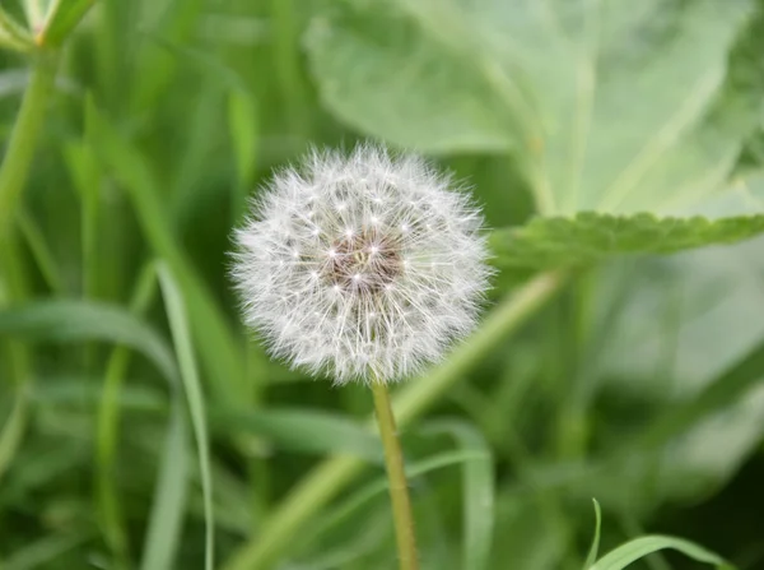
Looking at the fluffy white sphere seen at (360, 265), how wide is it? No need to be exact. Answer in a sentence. To grasp the fluffy white sphere seen at (360, 265), the gripper must open about 4 cm.
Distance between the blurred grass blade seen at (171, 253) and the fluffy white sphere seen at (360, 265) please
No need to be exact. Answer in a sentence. Between the blurred grass blade seen at (171, 253) and the fluffy white sphere seen at (360, 265), the distance is 13 cm.
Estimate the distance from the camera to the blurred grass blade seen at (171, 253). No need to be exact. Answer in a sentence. The z-distance from the camera to the blurred grass blade seen at (171, 253) is 38 cm.
